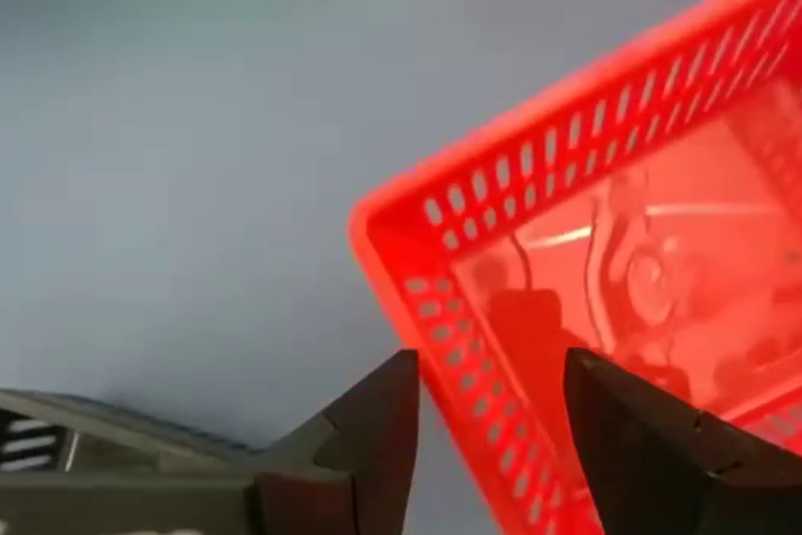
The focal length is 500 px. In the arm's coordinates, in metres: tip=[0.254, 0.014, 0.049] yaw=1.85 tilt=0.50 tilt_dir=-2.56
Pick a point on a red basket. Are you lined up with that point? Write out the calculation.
Red basket: at (677, 222)
Going straight down, the gripper lands at: (501, 362)
Offset right in the image ≈ 0.059 m
Offset up in the image ≈ 0.047 m
Image right, in the arm's axes = (cos(yaw), sin(yaw)) = (cos(1.85), sin(1.85)) = (-0.276, 0.961)
Image up, in the arm's axes = (-sin(yaw), cos(yaw)) = (-0.961, -0.276)
Move = offset right · image right + offset up · image up = 0.059 · (-0.276, 0.961) + 0.047 · (-0.961, -0.276) = (-0.061, 0.044) m
Goal = tip + move = (0.254, 0.014) + (-0.061, 0.044) = (0.193, 0.058) m
Length of the move = √((-0.061)² + 0.044²) = 0.075 m
Lined up (within 0.02 m)? 0.075 ≥ 0.02, so no
